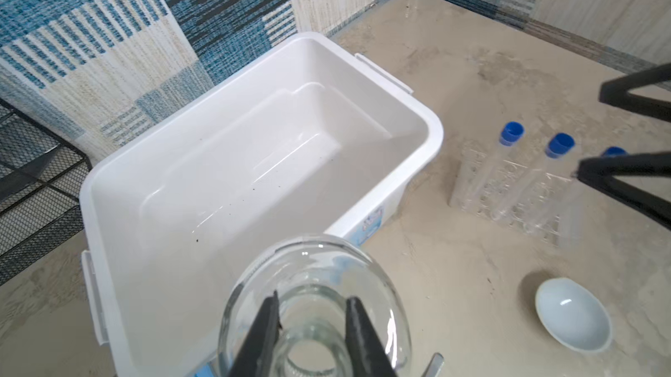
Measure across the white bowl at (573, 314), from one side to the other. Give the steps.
Actual size ~ 6.0 cm
Opposite edges: (554, 337), (593, 295)
Size in pixels = sqrt((593 - 554)**2 + (337 - 295)**2) = 57 px
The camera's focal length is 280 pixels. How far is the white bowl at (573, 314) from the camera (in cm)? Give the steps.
Distance from the camera = focal length * actual size / size in pixels = 280 * 6.0 / 57 = 29.5 cm
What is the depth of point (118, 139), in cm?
49.7
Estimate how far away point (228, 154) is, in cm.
40.1
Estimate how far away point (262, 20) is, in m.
0.546
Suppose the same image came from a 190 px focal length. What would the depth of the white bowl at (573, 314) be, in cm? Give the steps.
Distance from the camera = focal length * actual size / size in pixels = 190 * 6.0 / 57 = 20.0 cm
